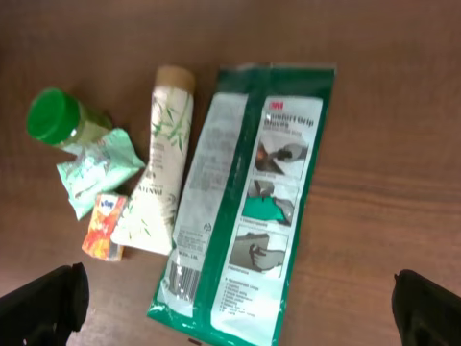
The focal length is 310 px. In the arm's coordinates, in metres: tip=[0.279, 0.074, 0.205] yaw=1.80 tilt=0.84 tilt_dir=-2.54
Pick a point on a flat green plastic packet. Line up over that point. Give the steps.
Flat green plastic packet: pixel (254, 192)
Spot straight below the gripper: (322, 283)
Offset right in the picture ≈ -0.057 m
Offset up in the picture ≈ 0.087 m
Picture right, in the arm's axes = (cos(yaw), sin(yaw)) = (cos(1.80), sin(1.80)) = (-0.227, 0.974)
Picture up, in the arm's axes = (-sin(yaw), cos(yaw)) = (-0.974, -0.227)
Move = offset right · picture right + offset up · picture up = -0.057 · (-0.227, 0.974) + 0.087 · (-0.974, -0.227) = (-0.072, -0.075) m
New position = tip + move = (0.279, 0.074) + (-0.072, -0.075) = (0.207, -0.001) m
Length of the move = √((-0.072)² + (-0.075)²) = 0.104 m
Lined up before the move (within 0.02 m)? 0.104 ≥ 0.02, so no
